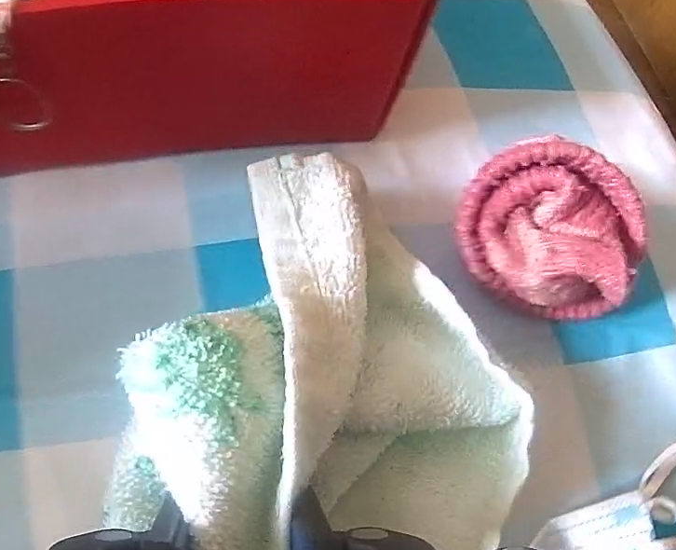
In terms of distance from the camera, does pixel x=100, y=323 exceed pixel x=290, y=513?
Yes.
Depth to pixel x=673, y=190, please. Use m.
Pixel x=673, y=190 is at a depth of 0.271 m.
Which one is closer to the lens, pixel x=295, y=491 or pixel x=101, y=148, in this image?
Between pixel x=295, y=491 and pixel x=101, y=148, the one that comes first in depth is pixel x=295, y=491.
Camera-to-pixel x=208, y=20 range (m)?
Judging by eye, pixel x=208, y=20 is 0.173 m from the camera.
